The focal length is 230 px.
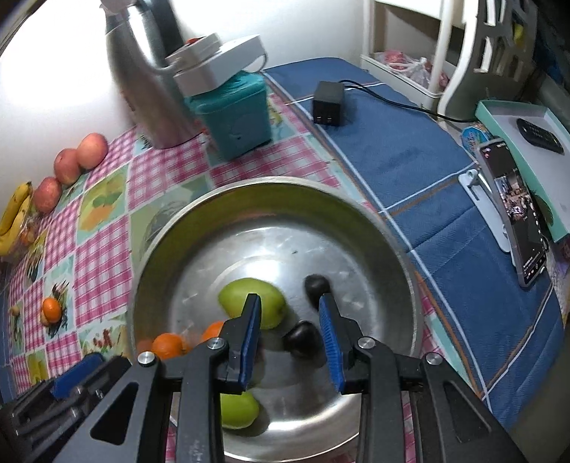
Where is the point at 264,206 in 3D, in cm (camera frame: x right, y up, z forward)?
(-1.8, 2.3, 20.7)

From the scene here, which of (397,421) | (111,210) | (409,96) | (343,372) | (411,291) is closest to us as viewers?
(397,421)

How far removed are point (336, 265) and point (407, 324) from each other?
0.252ft

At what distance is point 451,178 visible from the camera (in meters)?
0.221

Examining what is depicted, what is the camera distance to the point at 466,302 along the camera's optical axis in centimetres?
15.5

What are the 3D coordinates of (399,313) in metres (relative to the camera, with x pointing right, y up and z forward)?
(0.083, -0.059, 0.145)

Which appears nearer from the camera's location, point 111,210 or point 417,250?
point 417,250

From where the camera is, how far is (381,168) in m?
0.235

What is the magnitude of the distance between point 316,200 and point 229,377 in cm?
15.5

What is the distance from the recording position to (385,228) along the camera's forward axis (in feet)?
0.541

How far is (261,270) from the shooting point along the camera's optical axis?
0.196 m

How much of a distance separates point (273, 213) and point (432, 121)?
0.294 meters

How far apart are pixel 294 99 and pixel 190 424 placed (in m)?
0.382

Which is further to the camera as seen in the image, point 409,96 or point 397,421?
point 409,96

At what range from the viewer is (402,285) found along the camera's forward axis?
14.8 cm

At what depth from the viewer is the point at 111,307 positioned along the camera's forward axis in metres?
0.192

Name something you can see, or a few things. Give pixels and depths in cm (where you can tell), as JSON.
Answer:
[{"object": "stand", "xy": [487, 214]}, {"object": "steel thermos jug", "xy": [147, 82], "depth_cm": 20.8}, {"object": "teal box", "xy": [237, 115], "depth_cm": 21.5}, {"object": "black charger", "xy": [329, 102], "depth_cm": 24.6}, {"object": "steel bowl", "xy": [364, 224], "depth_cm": 17.4}, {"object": "remote", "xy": [540, 134]}]

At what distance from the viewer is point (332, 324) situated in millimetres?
90
